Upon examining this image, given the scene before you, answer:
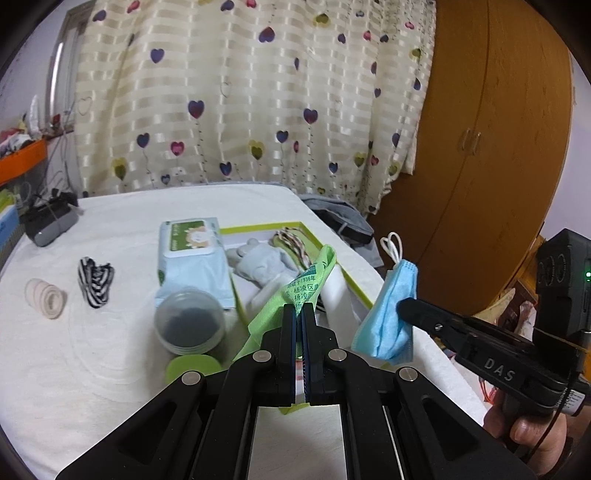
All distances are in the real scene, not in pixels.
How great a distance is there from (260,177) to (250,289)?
2.023ft

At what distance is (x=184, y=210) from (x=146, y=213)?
0.087 meters

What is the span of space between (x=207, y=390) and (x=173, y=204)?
0.477m

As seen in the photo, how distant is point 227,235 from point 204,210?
5.49 inches

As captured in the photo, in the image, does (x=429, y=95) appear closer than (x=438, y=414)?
No

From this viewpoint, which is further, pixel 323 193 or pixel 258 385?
pixel 323 193

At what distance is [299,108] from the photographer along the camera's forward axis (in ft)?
2.340

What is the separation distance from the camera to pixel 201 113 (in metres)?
0.578

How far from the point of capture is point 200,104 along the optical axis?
1.830 feet

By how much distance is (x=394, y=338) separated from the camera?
0.152m

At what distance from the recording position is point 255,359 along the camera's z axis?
75 millimetres

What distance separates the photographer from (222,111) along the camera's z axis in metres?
0.565

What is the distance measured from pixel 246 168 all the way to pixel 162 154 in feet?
0.993

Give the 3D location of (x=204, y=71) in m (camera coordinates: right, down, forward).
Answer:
(-0.271, -0.533, 0.481)

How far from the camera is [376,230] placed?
1.157 meters

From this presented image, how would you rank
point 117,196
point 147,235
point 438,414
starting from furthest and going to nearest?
point 117,196 > point 147,235 > point 438,414

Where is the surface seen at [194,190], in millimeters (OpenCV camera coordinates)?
(-248, -150, 510)

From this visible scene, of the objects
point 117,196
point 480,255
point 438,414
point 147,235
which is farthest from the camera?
point 480,255

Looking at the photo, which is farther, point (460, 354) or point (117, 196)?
point (117, 196)

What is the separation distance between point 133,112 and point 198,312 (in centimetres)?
63.2

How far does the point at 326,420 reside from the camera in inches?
6.96

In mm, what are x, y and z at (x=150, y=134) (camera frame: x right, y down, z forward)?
(-430, -345, 510)

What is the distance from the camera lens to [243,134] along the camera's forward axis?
2.228 ft
